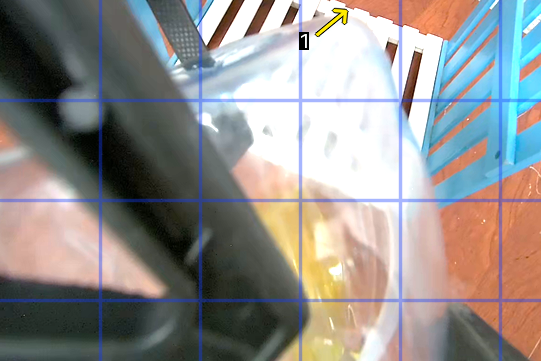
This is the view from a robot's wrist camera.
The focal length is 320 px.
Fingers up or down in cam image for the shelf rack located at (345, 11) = up
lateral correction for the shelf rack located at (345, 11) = right 64 mm
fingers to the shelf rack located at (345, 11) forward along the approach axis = 371 mm
